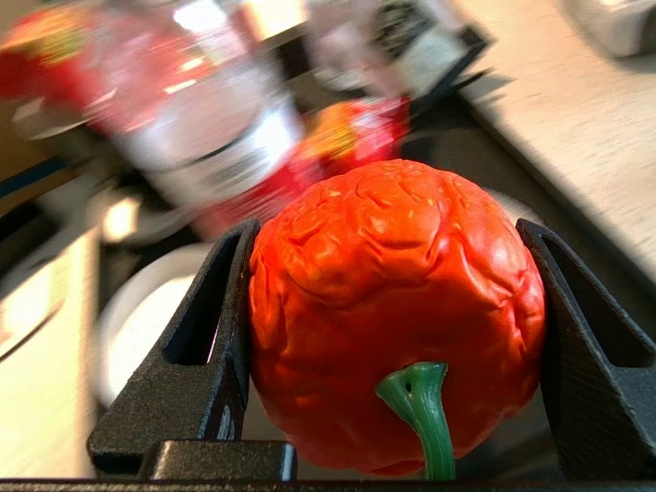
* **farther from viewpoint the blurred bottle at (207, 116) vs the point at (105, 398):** The point at (105, 398)
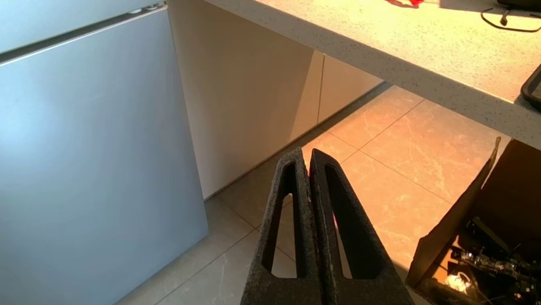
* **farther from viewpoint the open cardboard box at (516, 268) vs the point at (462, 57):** The open cardboard box at (516, 268)
